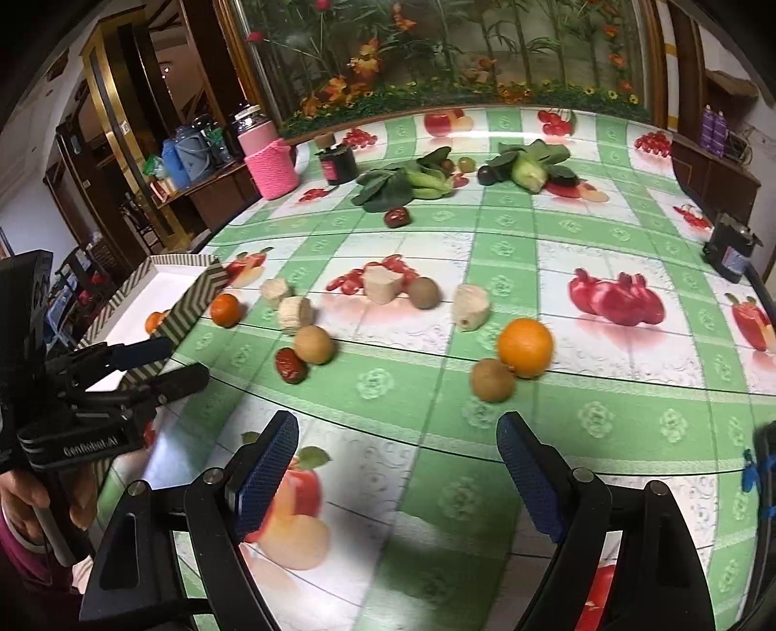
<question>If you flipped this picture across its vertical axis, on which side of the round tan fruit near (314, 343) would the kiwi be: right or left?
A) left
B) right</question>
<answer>A)</answer>
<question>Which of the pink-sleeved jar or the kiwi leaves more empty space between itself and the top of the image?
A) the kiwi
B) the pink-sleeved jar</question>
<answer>A)</answer>
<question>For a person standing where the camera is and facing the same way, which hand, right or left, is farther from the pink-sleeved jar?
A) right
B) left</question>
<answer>A)</answer>
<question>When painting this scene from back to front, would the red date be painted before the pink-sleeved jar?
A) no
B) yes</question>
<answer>A)</answer>
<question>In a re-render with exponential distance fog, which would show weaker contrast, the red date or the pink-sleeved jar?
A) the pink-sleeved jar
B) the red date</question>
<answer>A)</answer>
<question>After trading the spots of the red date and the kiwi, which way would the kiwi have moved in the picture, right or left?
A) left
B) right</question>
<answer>A)</answer>
